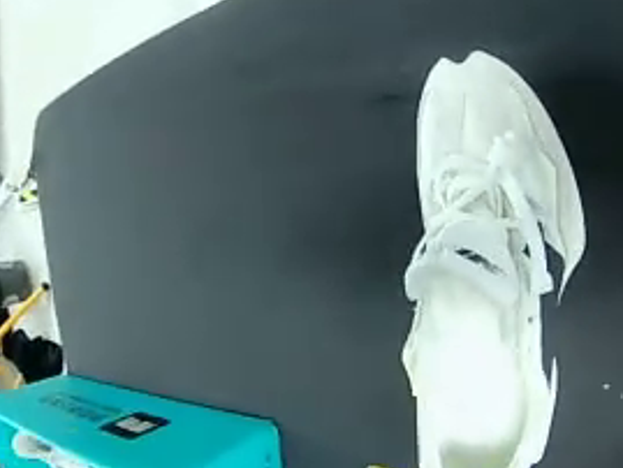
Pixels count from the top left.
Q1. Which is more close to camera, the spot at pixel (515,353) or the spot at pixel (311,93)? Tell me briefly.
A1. It looks like the spot at pixel (515,353) is nearer.

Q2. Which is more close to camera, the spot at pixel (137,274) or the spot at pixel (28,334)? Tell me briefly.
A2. It looks like the spot at pixel (137,274) is nearer.

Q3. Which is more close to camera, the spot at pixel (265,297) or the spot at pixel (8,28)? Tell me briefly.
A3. It looks like the spot at pixel (265,297) is nearer.

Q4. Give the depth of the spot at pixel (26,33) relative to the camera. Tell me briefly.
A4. The spot at pixel (26,33) sits about 197.8 cm away.

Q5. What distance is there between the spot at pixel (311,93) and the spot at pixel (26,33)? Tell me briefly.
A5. They're about 226.3 cm apart.

